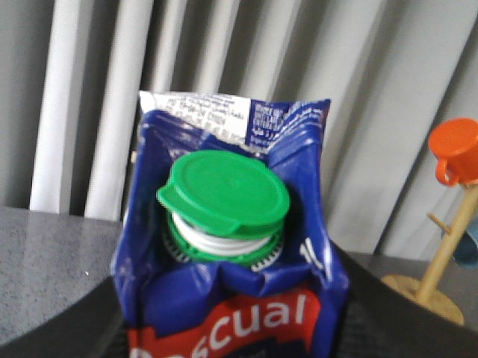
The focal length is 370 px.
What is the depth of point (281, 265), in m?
0.087
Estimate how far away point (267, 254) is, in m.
0.087
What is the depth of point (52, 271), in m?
0.473
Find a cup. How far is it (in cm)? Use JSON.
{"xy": [453, 139], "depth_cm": 49.8}
